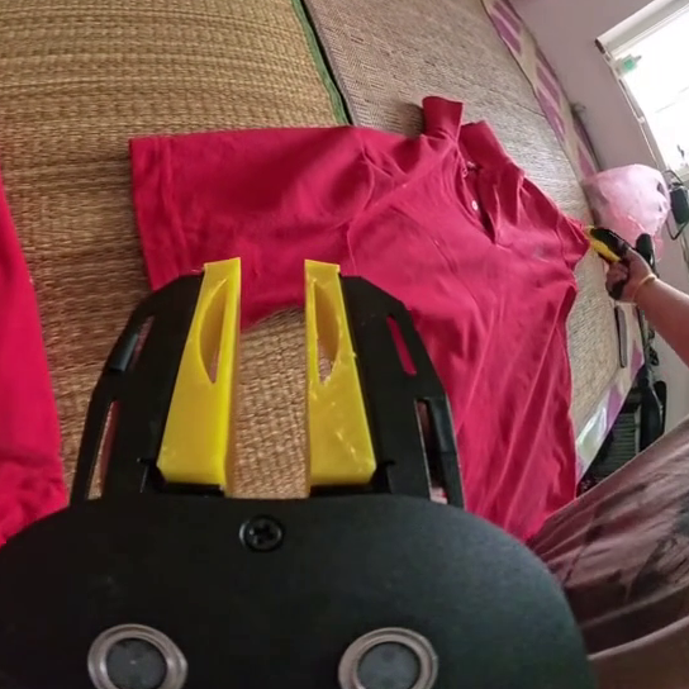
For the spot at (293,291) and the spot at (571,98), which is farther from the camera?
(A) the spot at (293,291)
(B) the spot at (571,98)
B
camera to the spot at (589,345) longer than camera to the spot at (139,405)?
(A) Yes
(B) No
A
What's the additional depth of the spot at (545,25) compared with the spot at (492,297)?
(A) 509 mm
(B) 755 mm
B
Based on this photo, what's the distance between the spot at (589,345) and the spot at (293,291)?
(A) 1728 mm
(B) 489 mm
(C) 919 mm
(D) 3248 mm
C
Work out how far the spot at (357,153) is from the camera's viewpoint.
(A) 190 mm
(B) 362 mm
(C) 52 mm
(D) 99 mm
B
